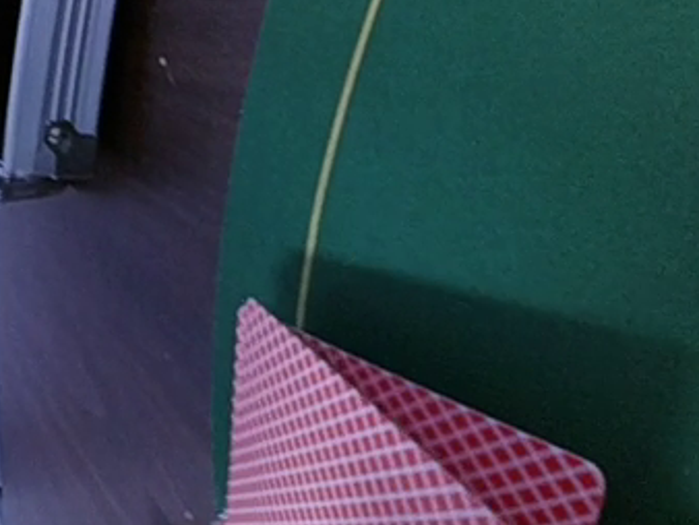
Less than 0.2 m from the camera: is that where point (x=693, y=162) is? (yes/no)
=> yes
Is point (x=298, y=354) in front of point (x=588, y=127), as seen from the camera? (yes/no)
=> no
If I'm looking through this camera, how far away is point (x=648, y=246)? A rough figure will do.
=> About 0.08 m from the camera.
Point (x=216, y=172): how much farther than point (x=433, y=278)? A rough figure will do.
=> Just about 0.06 m.
